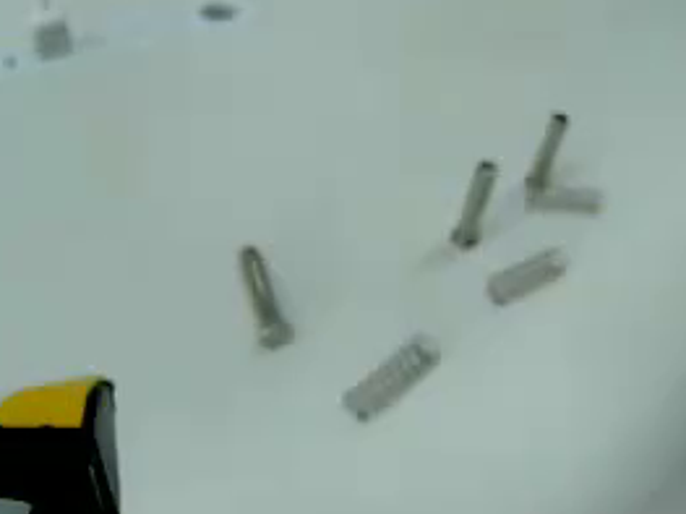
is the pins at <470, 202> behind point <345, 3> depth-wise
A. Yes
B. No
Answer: B. No
